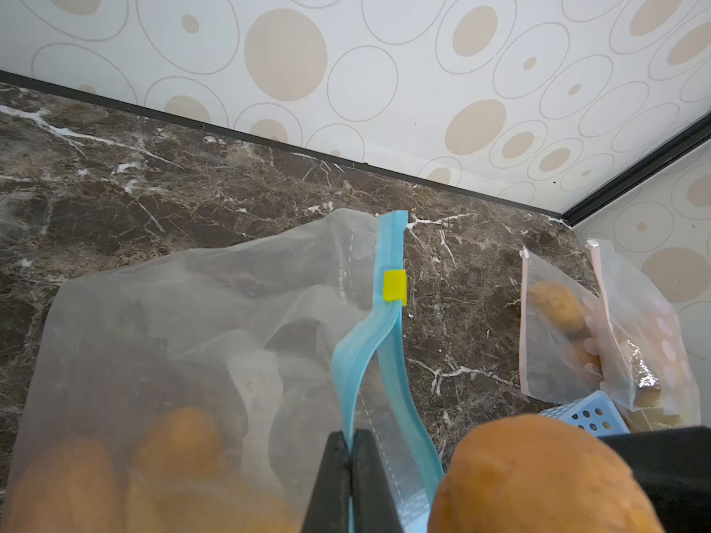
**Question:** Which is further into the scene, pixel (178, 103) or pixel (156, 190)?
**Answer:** pixel (178, 103)

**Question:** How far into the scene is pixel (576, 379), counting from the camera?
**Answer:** 43.9 centimetres

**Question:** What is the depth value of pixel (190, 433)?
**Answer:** 25.7 centimetres

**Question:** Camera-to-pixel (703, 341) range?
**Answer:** 61.0 centimetres

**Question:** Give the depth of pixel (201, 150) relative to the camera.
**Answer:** 39.9 centimetres

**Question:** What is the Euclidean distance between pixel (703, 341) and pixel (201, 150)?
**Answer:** 92.7 centimetres

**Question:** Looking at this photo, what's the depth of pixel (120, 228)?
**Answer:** 31.0 centimetres

